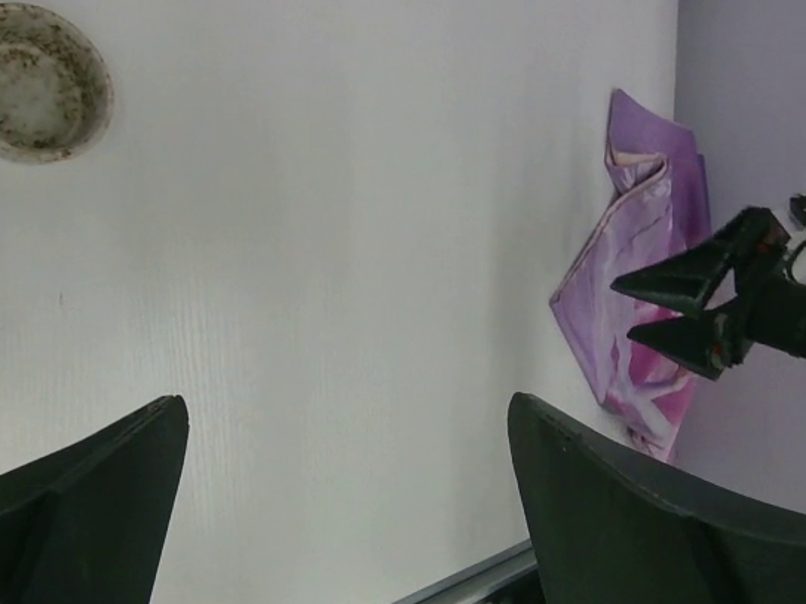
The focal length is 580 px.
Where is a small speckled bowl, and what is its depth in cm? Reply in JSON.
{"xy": [28, 79], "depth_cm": 30.6}
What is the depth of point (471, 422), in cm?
54.5
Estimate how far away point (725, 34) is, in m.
0.73
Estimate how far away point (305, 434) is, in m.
0.43
